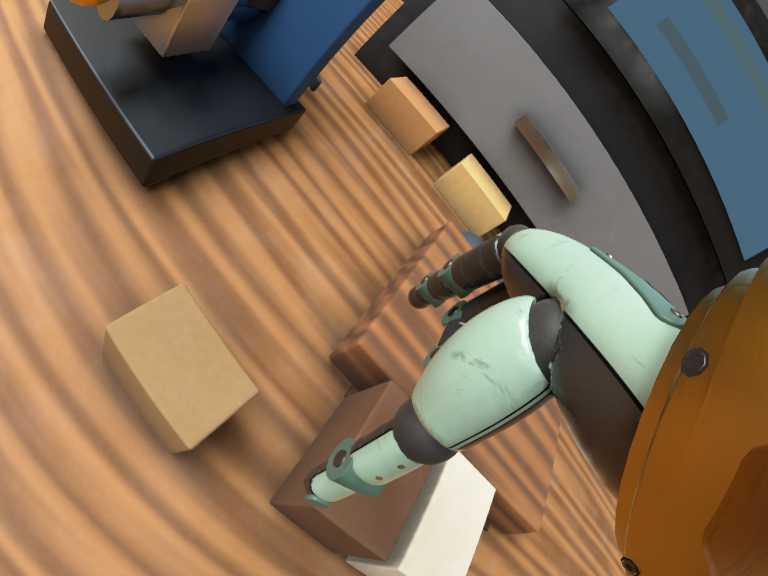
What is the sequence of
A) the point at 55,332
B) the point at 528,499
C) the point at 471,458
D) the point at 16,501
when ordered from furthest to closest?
the point at 528,499
the point at 471,458
the point at 55,332
the point at 16,501

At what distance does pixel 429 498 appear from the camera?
22.6 centimetres

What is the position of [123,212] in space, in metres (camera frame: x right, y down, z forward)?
(-0.176, -0.051, 0.220)

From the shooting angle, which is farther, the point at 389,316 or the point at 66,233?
the point at 389,316

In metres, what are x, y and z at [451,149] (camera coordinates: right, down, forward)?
(0.107, -0.220, 0.589)

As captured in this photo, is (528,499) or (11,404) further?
(528,499)

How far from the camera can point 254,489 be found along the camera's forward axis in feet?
0.680

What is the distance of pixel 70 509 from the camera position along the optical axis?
13.1cm

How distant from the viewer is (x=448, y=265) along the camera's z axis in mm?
152

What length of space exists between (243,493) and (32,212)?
220 mm

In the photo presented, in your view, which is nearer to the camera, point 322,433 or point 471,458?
point 322,433

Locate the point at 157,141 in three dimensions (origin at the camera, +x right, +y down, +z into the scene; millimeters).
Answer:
(-153, -99, 220)

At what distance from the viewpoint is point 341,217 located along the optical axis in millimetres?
369

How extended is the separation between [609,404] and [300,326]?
0.252m

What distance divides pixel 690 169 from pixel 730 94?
4.79 inches

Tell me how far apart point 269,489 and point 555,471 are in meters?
0.391

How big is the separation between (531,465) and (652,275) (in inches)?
14.21

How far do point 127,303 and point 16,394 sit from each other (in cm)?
9.0

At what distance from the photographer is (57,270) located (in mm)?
175

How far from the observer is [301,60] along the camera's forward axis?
292mm

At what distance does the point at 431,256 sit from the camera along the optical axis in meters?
0.364

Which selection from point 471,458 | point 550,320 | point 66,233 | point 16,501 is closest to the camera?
point 550,320

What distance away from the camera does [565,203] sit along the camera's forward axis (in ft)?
1.660
